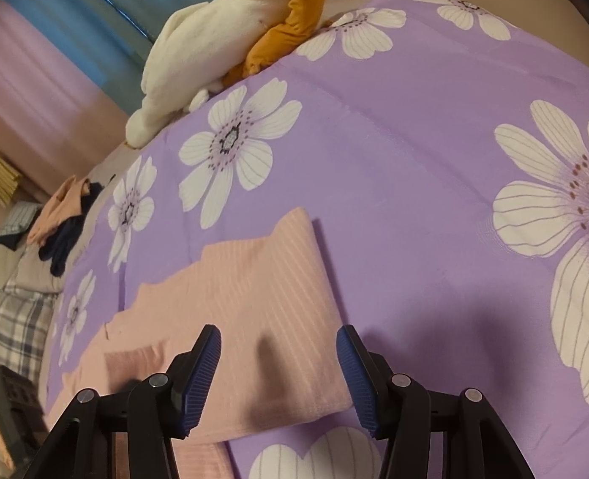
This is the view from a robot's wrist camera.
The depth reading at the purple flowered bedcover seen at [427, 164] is nineteen centimetres.
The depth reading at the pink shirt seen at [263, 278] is nineteen centimetres.
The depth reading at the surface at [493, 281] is twelve centimetres.
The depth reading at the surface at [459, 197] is sixteen centimetres.
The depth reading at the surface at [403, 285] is fifteen centimetres.
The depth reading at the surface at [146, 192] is forty-five centimetres.
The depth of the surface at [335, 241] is nineteen centimetres.
